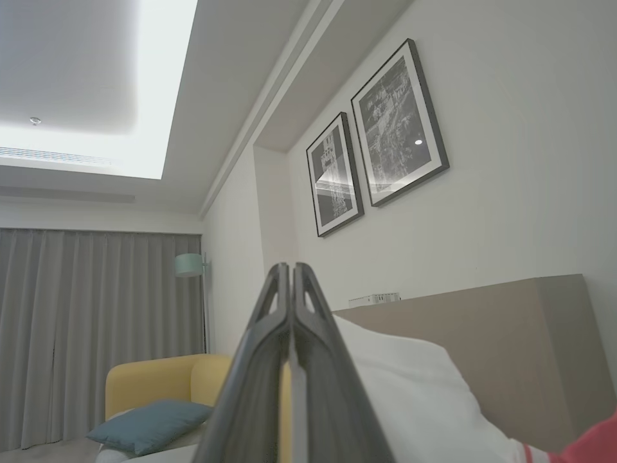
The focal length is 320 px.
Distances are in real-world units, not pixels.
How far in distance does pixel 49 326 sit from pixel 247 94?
2908 millimetres

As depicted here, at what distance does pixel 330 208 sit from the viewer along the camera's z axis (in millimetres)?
1868

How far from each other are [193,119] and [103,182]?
4.583 feet

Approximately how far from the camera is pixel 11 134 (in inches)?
90.07

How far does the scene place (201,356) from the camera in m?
2.620

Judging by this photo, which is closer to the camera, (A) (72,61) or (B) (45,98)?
(A) (72,61)

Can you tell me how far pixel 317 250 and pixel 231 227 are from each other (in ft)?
3.457

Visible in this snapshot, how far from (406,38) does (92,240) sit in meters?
3.512

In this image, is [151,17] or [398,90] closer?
[398,90]

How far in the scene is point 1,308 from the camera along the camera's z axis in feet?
8.820

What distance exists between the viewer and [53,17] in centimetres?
154.3

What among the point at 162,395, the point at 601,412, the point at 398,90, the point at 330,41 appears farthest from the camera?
the point at 162,395

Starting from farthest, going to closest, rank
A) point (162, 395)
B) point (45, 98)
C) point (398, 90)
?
1. point (162, 395)
2. point (45, 98)
3. point (398, 90)

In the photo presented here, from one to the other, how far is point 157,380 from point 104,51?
2.370m

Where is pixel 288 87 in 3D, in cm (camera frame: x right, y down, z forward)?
(-11.5, -83.8, 185.2)

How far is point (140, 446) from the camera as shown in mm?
1277

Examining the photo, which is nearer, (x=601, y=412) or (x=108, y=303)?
(x=601, y=412)

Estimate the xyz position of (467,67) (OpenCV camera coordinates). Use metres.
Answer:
(0.583, -0.601, 1.195)

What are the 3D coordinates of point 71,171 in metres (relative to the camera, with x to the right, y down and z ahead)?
(-2.136, -0.548, 2.693)

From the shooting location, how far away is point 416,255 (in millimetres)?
1344

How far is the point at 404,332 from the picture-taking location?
1.033 m

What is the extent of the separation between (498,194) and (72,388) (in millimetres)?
3738

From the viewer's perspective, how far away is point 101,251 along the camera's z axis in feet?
10.830
